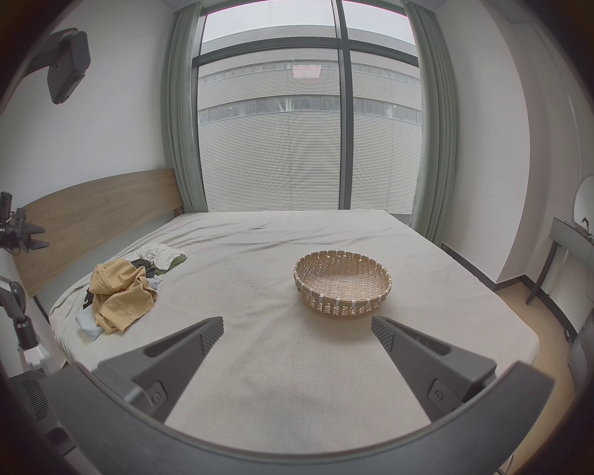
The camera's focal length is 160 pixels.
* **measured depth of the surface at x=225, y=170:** 138 centimeters
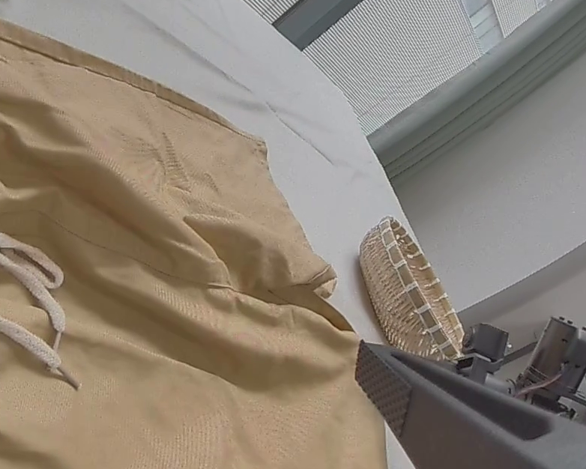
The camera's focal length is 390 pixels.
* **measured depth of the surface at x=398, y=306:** 54 centimeters
